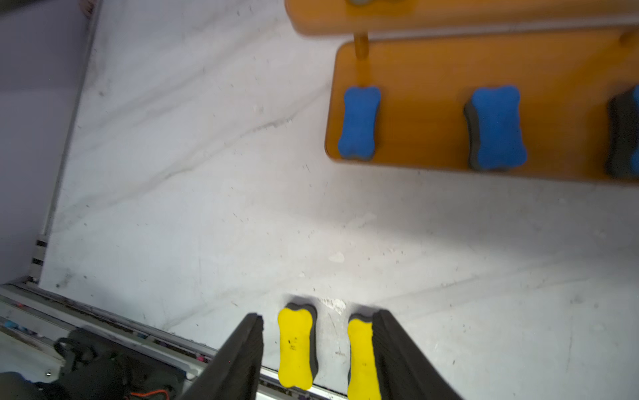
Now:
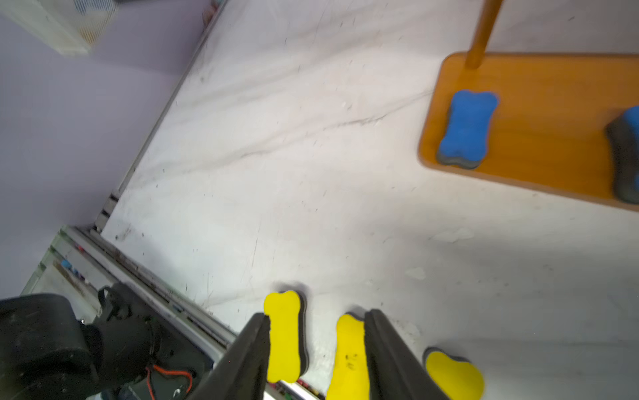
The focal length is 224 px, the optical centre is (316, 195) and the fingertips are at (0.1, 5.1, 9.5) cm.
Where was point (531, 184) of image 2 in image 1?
[413, 165]
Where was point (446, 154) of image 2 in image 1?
[344, 152]
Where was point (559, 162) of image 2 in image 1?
[432, 143]
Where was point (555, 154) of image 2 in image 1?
[429, 136]
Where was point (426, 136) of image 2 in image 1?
[329, 134]
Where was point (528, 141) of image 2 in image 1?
[409, 126]
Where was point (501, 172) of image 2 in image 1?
[391, 159]
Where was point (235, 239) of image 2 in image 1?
[179, 262]
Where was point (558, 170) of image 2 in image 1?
[432, 150]
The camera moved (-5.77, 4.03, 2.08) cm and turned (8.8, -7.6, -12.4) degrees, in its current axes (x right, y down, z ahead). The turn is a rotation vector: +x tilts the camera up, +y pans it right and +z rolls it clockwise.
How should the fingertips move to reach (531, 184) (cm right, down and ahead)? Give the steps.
Match in image 1: (413, 165)
Lens distortion: small
Without the rotation = (413, 165) rotated by (-8.8, 7.6, 12.4) degrees = (451, 225)
Parallax in x = 451 - 531 = -80 px
Pixels from centre = 451 - 316 = 135 px
Depth = (focal length * move right - pixels from centre * move ahead) / parallax = (224 * (-5.77) - 135 * 2.08) / (-80) = (-1292.48 - 280.8) / (-80) = -1573.28 / (-80) = 19.7 cm
Right of the camera = (x - centre x) * depth / focal length = (531 - 316) * 19.7 / 224 = 18.9 cm
Down from the camera = (y - centre y) * depth / focal length = (184 - 195) * 19.7 / 224 = -1.0 cm
From the fingertips = (right, down, depth) - fingertips = (18.9, -1.0, 19.7) - (0.1, 5.1, 9.5) = (18.8, -6.1, 10.2) cm
Is that point where the fingertips would close? no
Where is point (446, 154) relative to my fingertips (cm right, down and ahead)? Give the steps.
Match in image 1: (344, 152)
Lens distortion: small
Without the rotation = (344, 152) rotated by (-8.8, 7.6, 12.4) degrees = (379, 196)
Parallax in x = 379 - 446 = -67 px
Pixels from centre = 379 - 316 = 63 px
Depth = (focal length * move right - pixels from centre * move ahead) / parallax = (224 * (-5.77) - 63 * 2.08) / (-67) = (-1292.48 - 131.04) / (-67) = -1423.52 / (-67) = 21.2 cm
Right of the camera ~ 12.4 cm
Down from the camera ~ -3.6 cm
From the fingertips = (right, down, depth) - fingertips = (12.4, -3.6, 21.2) - (0.1, 5.1, 9.5) = (12.3, -8.7, 11.7) cm
Is that point where the fingertips would close? no
